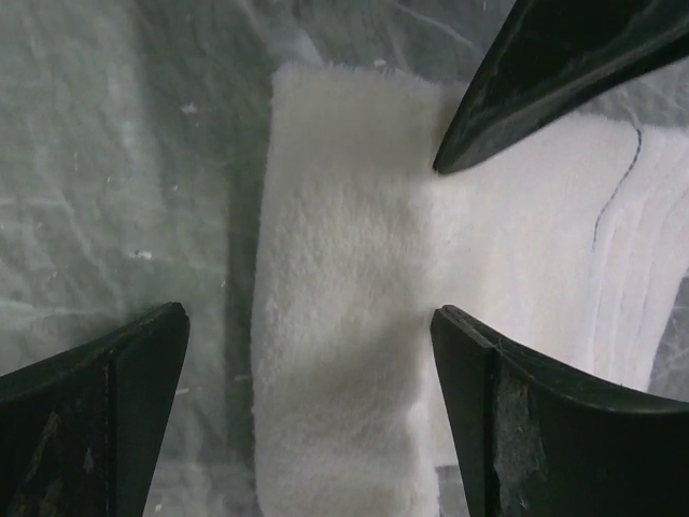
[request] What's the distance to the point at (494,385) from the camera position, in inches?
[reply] 3.7 in
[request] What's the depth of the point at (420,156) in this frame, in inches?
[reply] 5.1 in
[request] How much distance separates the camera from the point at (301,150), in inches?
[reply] 5.1 in
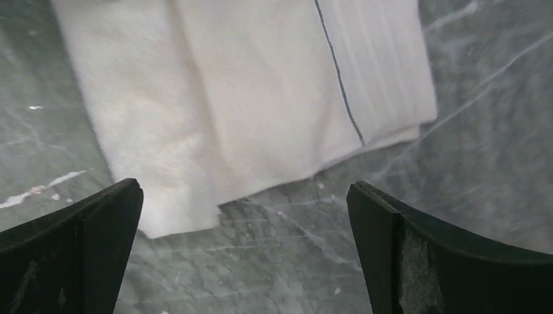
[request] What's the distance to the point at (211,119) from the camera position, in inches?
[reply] 9.0 in
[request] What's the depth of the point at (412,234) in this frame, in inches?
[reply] 3.5 in
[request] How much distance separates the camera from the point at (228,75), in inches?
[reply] 8.9 in
